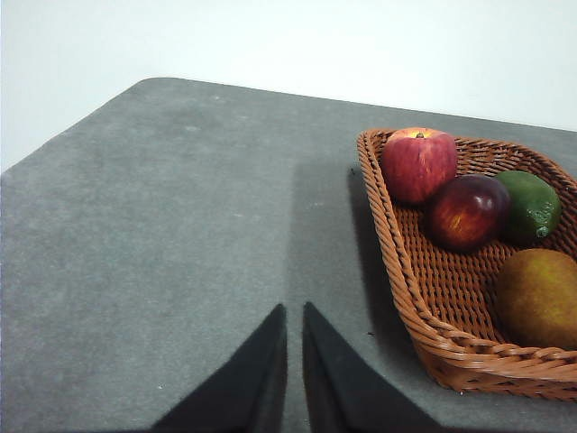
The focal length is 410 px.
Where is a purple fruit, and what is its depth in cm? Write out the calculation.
Pixel: (468, 212)
Opposite edges: (438, 244), (499, 182)
Size in pixels = sqrt((499 - 438)^2 + (244 - 182)^2) = 87 px
Actual size: about 6.9 cm
Distance from the camera = focal length * actual size / size in pixels = 410 * 6.9 / 87 = 32.5 cm
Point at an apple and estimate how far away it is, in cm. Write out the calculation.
Pixel: (418, 164)
Opposite edges: (419, 127), (419, 204)
Size in pixels = 204 - 127 = 77 px
Actual size: about 7.3 cm
Distance from the camera = focal length * actual size / size in pixels = 410 * 7.3 / 77 = 38.9 cm
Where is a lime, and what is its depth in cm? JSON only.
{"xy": [531, 207], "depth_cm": 33.6}
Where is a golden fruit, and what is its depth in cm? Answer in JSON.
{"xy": [539, 297], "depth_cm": 24.7}
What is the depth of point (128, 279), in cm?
28.8
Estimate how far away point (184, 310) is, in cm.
27.0
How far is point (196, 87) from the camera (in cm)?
68.2
